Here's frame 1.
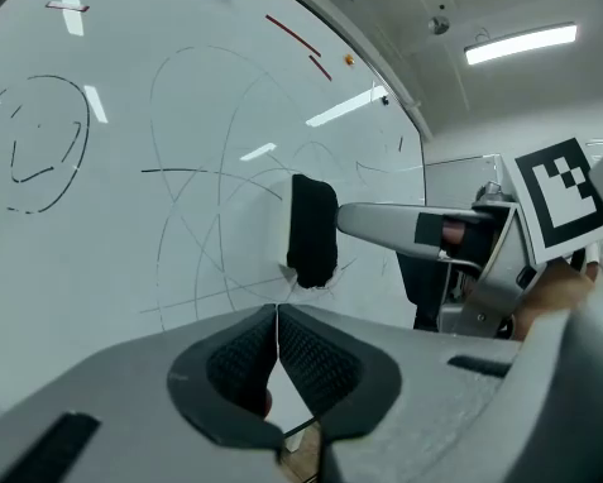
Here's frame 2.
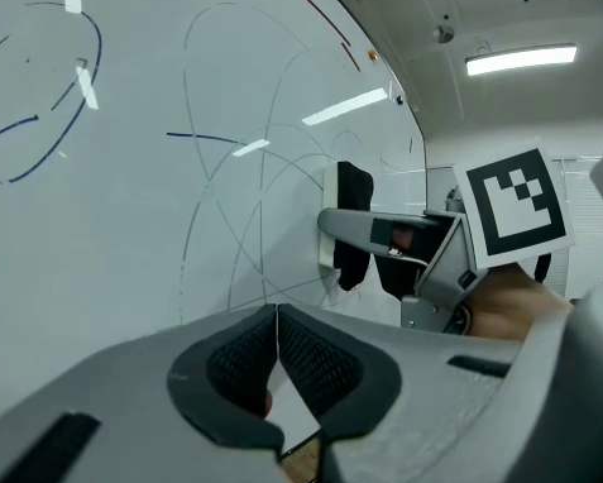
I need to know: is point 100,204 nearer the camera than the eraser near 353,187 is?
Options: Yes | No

Yes

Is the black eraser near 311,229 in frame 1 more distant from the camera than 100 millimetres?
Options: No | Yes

Yes

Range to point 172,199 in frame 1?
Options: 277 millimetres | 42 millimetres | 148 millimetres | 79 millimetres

148 millimetres

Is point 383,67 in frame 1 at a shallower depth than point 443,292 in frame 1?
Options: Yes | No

No

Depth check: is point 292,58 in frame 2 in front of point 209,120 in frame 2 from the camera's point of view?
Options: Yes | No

No

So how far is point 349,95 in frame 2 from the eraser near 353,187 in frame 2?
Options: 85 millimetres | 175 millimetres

175 millimetres

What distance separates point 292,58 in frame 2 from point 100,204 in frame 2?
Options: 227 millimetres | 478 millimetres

227 millimetres

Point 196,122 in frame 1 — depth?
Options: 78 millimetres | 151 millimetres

151 millimetres

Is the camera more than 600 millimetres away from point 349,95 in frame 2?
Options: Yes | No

No

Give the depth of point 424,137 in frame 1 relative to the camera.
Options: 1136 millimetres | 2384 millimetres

2384 millimetres

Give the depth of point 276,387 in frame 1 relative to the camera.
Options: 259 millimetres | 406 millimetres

259 millimetres

